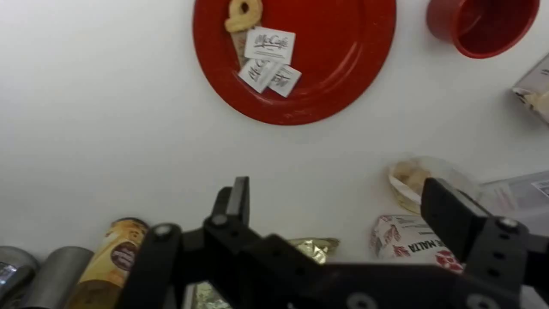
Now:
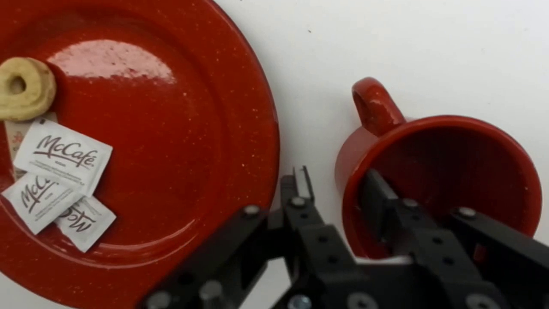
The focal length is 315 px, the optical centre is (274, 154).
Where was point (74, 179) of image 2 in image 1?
[279, 56]
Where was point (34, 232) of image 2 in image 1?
[259, 92]
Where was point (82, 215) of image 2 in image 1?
[282, 77]
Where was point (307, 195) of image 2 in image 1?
on the gripper
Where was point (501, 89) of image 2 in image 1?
out of view
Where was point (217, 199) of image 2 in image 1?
[358, 48]
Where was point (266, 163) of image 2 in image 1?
[388, 19]
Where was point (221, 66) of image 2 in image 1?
out of view
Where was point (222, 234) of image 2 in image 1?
on the gripper
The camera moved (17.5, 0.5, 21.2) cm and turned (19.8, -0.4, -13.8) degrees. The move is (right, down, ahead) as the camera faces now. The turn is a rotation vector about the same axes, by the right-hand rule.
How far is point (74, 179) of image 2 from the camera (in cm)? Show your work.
Same point in image 1: (279, 56)
Lens distortion: small
Corrected for the turn = (279, 56) rotated by (-19.8, 0.4, 13.8) degrees = (290, 171)
Disparity in x = 290 - 74 = 216 px
Pixels from centre = 290 - 274 = 16 px
Depth = (focal length * move right - pixels from centre * move ahead) / disparity = (315 * 17.5 - 16 * 21.2) / 216 = (5512.5 - 339.2) / 216 = 5173.3 / 216 = 24.0 cm
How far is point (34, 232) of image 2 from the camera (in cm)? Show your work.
Same point in image 1: (259, 92)
Lens distortion: small
Corrected for the turn = (259, 92) rotated by (-19.8, 0.4, 13.8) degrees = (263, 199)
Disparity in x = 263 - 34 = 229 px
Pixels from centre = 263 - 274 = -11 px
Depth = (focal length * move right - pixels from centre * move ahead) / disparity = (315 * 17.5 - (-11) * 21.2) / 229 = (5512.5 - (-233.2)) / 229 = 5745.7 / 229 = 25.1 cm
